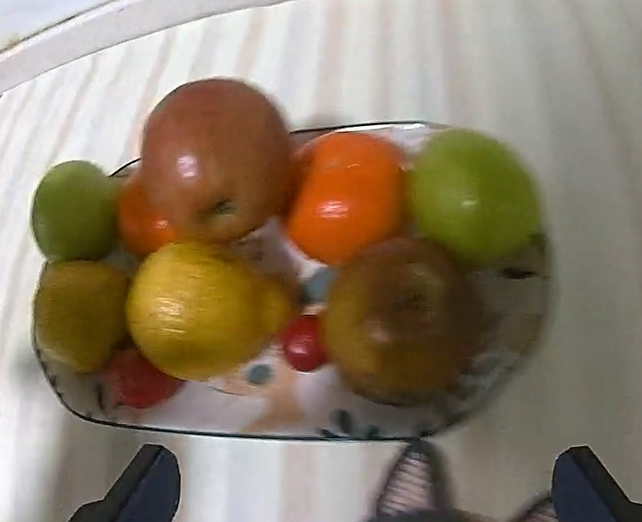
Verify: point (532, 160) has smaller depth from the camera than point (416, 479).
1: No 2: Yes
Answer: 1: No
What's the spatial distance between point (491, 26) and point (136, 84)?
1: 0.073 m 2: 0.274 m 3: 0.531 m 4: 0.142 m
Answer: 2: 0.274 m
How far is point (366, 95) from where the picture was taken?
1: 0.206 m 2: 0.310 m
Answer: 2: 0.310 m
